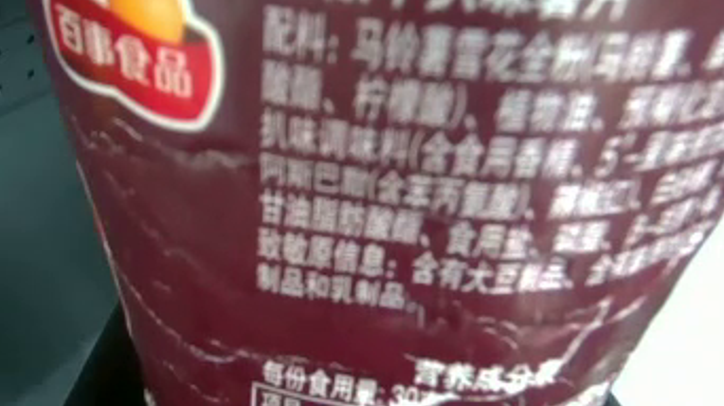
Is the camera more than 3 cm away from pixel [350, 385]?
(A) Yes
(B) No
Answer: A
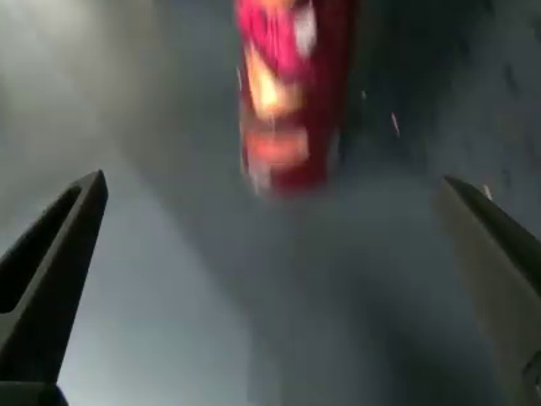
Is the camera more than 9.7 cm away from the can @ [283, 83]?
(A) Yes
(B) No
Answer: A
